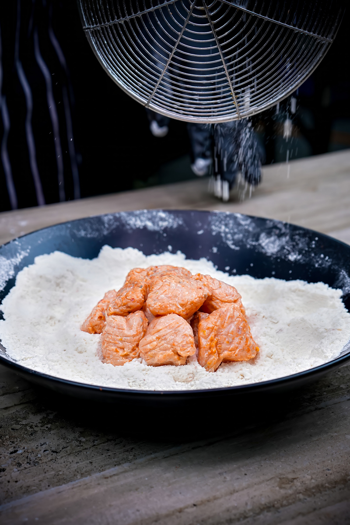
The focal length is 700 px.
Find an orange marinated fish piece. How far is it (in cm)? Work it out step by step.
Location: (224, 338)
Opposite edges: (207, 371), (239, 308)
Size in the image = √((239 - 207)² + (371 - 308)²) = 71 px
Physical size ≈ 5.0 cm
Depth = focal length × physical size / size in the image = 700 × 5.0 / 71 = 49.3 cm
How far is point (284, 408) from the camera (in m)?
0.47
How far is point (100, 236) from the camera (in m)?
0.65
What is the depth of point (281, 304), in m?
0.56
